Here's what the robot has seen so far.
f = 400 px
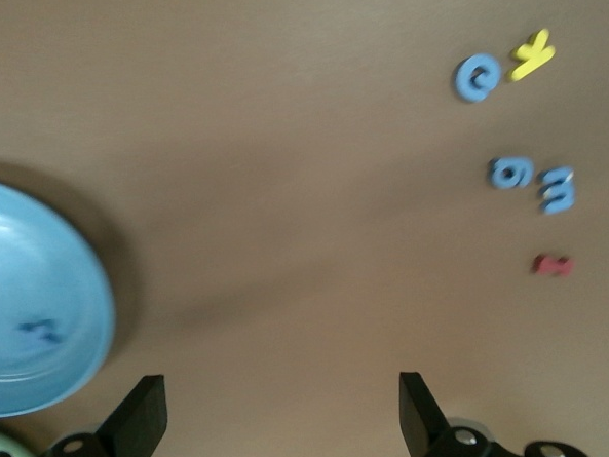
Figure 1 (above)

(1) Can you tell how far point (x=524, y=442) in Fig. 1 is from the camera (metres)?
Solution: 0.425 m, roughly.
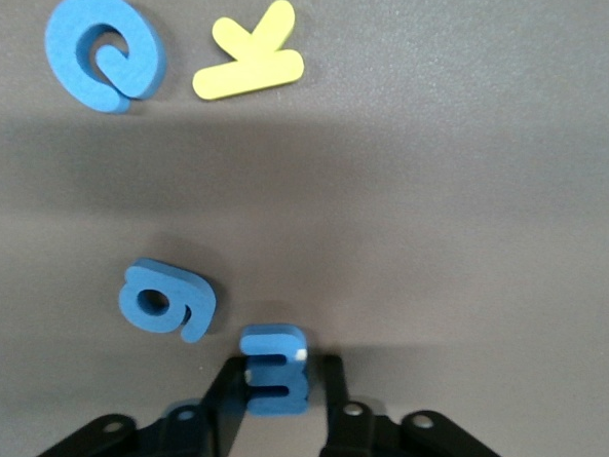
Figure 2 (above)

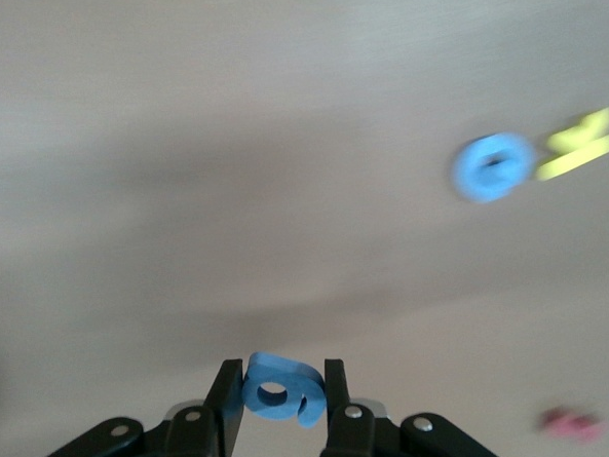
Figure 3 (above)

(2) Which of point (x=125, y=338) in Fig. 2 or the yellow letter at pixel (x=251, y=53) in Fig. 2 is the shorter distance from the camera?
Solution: I'd say the yellow letter at pixel (x=251, y=53) in Fig. 2.
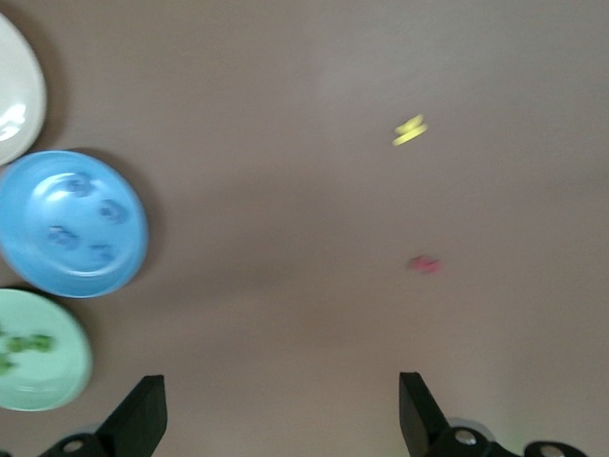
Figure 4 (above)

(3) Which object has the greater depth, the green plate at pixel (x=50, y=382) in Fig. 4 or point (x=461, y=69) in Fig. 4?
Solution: That would be the green plate at pixel (x=50, y=382) in Fig. 4.
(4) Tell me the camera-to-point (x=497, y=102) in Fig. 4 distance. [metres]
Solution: Maybe 0.486 m.
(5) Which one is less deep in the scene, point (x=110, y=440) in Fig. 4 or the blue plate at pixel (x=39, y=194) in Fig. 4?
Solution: Point (x=110, y=440) in Fig. 4 is the nearer one.
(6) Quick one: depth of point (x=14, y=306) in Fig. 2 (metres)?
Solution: Depth: 0.145 m.
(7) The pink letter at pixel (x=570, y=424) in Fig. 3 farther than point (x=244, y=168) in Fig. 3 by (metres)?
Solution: The gap is 0.048 m.
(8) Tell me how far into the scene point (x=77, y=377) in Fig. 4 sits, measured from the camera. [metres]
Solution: About 0.577 m from the camera.
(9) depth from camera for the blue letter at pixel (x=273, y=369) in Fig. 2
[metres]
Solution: The camera is 0.145 m from the blue letter at pixel (x=273, y=369) in Fig. 2.
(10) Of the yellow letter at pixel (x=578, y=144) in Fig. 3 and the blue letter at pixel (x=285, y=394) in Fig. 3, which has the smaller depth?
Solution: Pretty sure it's the blue letter.
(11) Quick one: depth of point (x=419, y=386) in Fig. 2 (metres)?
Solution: Depth: 0.155 m.
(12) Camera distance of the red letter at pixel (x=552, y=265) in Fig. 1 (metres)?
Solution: The red letter at pixel (x=552, y=265) in Fig. 1 sits about 0.352 m away.
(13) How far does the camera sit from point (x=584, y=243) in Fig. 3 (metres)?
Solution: I'd estimate 0.217 m.
